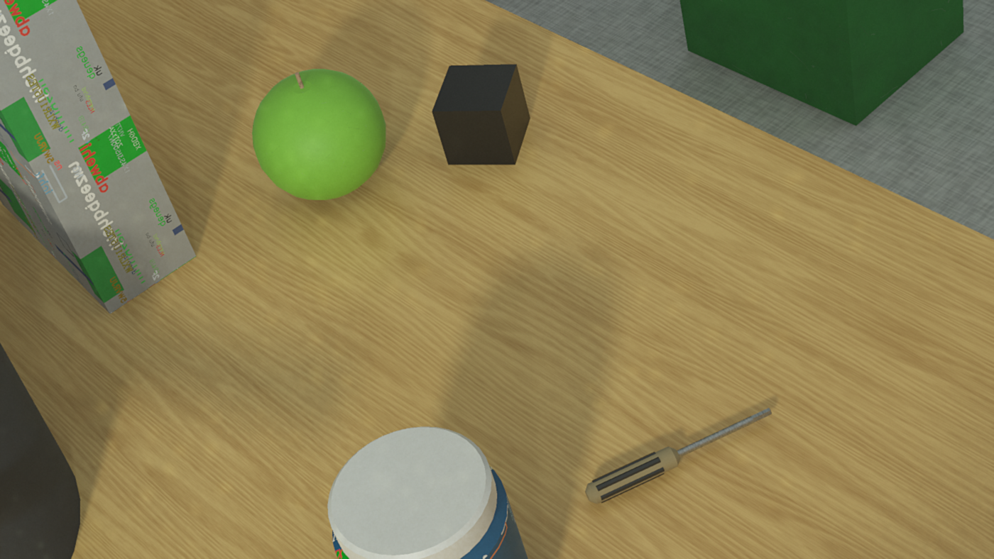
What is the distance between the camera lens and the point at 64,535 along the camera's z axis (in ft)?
2.79

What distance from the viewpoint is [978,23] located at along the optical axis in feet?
6.66

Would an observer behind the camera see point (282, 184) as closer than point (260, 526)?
No

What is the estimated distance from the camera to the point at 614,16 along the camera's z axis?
2190mm

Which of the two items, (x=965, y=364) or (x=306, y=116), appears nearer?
(x=965, y=364)

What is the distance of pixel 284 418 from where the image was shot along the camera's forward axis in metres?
0.90

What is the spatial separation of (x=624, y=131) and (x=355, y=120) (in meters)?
0.16

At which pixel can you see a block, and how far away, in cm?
(481, 115), 97.9 cm

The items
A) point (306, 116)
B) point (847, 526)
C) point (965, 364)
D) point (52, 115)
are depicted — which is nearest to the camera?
point (847, 526)

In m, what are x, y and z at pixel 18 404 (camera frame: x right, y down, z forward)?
(-0.233, 0.061, 0.822)

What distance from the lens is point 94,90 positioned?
90.6 centimetres

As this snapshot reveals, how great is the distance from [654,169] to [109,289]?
1.057ft

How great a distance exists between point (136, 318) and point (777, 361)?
1.219 feet

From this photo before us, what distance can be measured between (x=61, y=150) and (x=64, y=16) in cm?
7.7

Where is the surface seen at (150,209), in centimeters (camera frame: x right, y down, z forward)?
(-19.8, -4.0, 96.6)

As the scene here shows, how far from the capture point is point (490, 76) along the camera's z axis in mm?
998

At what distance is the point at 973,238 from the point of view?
884mm

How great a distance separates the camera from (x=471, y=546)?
2.297ft
